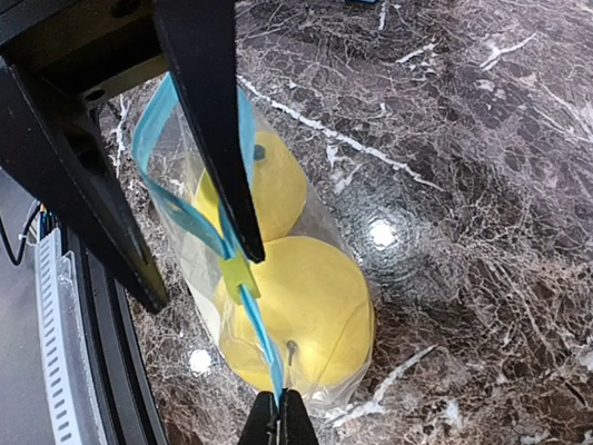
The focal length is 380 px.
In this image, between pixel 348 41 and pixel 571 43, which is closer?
pixel 571 43

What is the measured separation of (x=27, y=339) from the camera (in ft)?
1.05

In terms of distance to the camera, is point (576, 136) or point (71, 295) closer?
point (576, 136)

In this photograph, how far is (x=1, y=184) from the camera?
0.54 meters

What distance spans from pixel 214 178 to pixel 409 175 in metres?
0.18

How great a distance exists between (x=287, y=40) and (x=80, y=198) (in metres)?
0.35

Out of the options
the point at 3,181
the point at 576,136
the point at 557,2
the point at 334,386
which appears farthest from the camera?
the point at 3,181

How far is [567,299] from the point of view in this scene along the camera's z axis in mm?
170

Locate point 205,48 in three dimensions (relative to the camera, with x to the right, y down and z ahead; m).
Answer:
(-0.020, -0.038, 0.076)

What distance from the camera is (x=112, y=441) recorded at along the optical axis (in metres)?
0.23

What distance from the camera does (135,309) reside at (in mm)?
282

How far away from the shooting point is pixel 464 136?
241 millimetres

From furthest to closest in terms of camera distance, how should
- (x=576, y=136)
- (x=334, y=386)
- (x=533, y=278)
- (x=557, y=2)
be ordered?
(x=557, y=2), (x=576, y=136), (x=533, y=278), (x=334, y=386)

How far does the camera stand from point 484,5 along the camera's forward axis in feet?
0.95

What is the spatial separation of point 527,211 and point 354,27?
0.25 m

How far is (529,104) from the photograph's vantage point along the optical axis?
9.05 inches

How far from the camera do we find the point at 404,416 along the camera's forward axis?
0.588 ft

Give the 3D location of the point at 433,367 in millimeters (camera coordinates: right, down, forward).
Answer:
(74, 78, 186)

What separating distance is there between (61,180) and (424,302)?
0.19 m

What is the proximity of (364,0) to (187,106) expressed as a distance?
351 millimetres

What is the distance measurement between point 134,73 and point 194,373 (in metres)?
0.20

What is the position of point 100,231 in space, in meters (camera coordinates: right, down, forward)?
(-0.047, 0.002, 0.083)

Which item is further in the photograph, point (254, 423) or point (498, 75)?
point (498, 75)
